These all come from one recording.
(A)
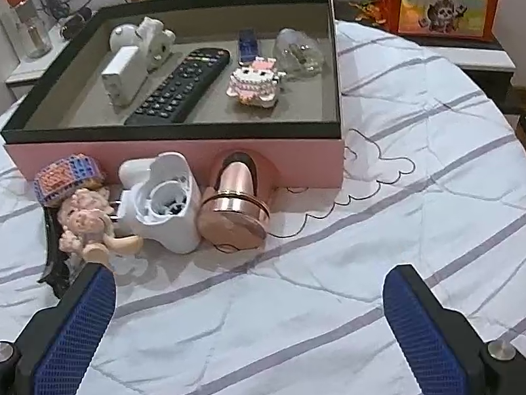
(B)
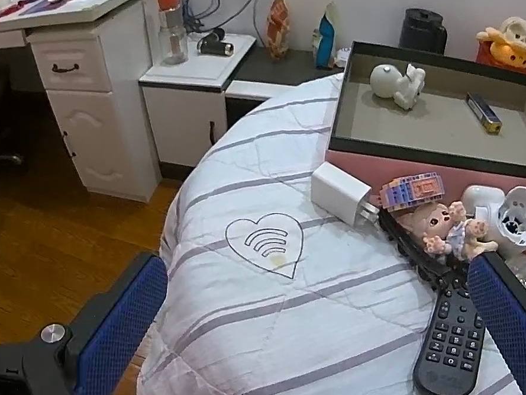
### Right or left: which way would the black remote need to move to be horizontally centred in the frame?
Left.

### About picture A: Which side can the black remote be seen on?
Left.

